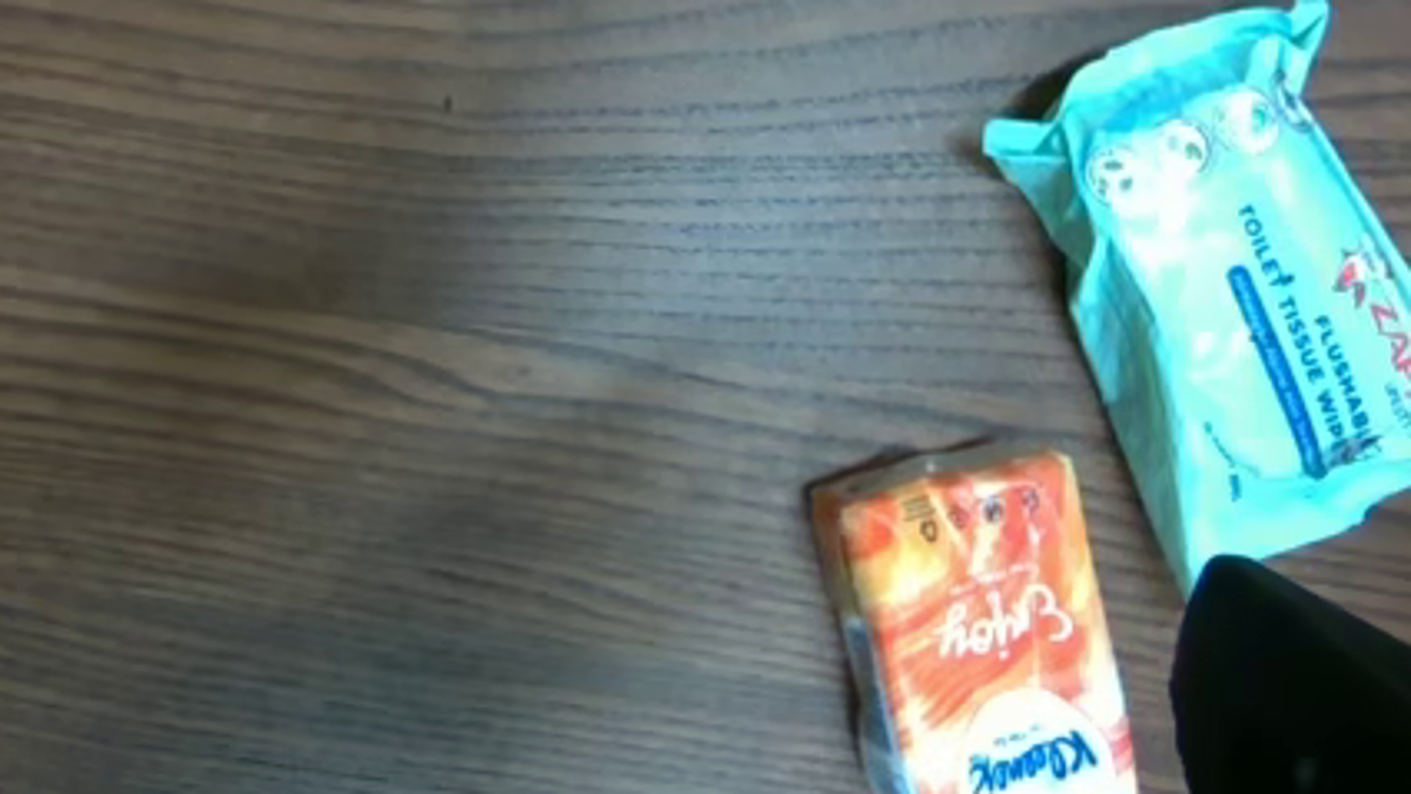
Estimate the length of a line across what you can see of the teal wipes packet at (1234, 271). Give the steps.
Actual span ≈ 11.6 cm
Endpoints: (1141, 39), (1340, 532)
Span in the image = √((1340 - 1141)² + (532 - 39)²) = 532 px
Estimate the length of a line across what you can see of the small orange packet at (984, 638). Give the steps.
Actual span ≈ 5.4 cm
Endpoints: (852, 667), (1102, 614)
Span in the image = √((1102 - 852)² + (667 - 614)²) = 256 px
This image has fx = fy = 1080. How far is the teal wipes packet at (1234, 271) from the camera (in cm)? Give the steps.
Distance = focal length × actual span / span in the image = 1080 × 11.6 / 532 = 23.5 cm
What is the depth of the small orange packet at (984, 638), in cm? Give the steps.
Distance = focal length × actual span / span in the image = 1080 × 5.4 / 256 = 22.8 cm
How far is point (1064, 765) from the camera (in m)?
0.225
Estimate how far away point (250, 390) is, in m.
0.252
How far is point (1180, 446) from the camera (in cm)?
23.1
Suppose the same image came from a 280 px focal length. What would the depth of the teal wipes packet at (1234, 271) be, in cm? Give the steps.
Distance = focal length × actual span / span in the image = 280 × 11.6 / 532 = 6.1 cm
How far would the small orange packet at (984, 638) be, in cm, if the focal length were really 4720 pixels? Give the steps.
Distance = focal length × actual span / span in the image = 4720 × 5.4 / 256 = 99.6 cm
